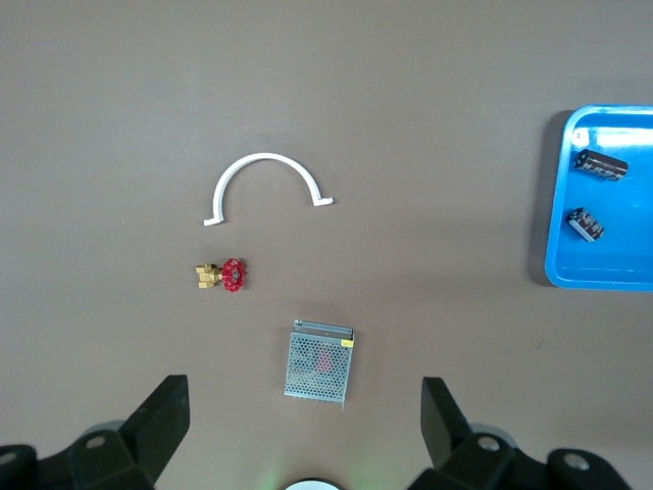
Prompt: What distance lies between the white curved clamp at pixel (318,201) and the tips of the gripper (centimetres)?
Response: I estimate 44.6cm.

